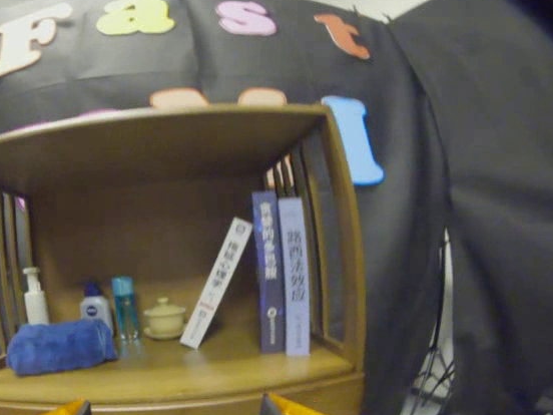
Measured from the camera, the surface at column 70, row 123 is 15.0 inches away.
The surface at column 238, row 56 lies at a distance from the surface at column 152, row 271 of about 35.2 inches.
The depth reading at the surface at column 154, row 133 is 19.2 inches.
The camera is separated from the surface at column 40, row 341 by 13.5 inches.
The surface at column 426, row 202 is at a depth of 49.6 inches.
